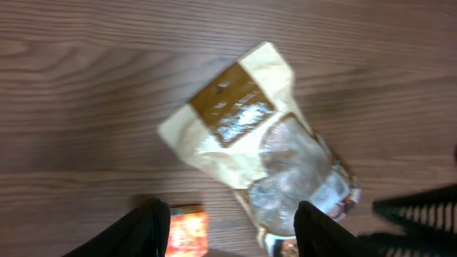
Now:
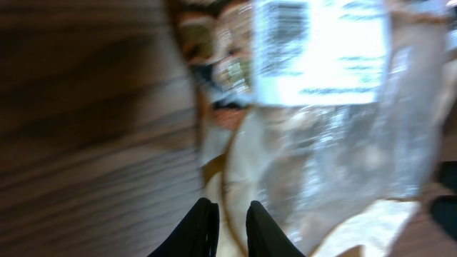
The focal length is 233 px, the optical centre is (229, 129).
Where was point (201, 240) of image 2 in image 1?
on the gripper
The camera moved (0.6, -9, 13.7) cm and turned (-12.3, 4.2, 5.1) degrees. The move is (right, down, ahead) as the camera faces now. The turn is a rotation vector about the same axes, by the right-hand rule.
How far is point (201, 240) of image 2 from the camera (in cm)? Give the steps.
Match in image 1: it moves with the camera, so can't triangulate
Depth ≈ 7.3 cm
